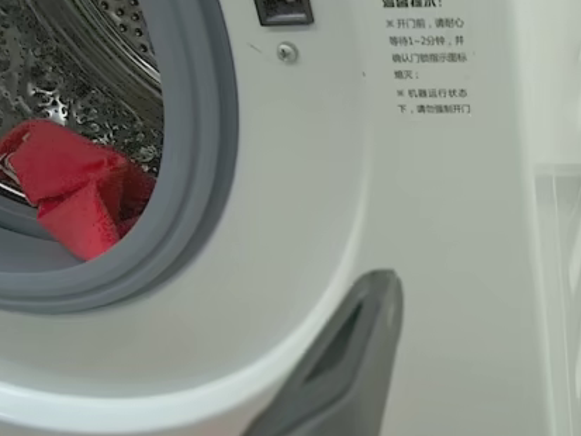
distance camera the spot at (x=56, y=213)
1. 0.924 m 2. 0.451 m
2
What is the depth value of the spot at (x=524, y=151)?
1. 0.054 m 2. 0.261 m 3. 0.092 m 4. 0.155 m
2
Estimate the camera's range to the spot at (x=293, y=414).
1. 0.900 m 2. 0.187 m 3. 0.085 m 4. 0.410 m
3
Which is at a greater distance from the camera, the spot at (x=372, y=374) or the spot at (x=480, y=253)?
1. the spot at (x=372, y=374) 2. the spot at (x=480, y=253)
2
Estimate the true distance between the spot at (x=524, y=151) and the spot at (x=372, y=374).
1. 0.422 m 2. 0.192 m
2
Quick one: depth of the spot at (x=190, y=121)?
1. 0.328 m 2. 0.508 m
1
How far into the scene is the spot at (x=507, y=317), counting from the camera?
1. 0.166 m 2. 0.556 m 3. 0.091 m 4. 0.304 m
4
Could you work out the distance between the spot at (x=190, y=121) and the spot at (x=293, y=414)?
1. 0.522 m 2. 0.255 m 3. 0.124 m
2
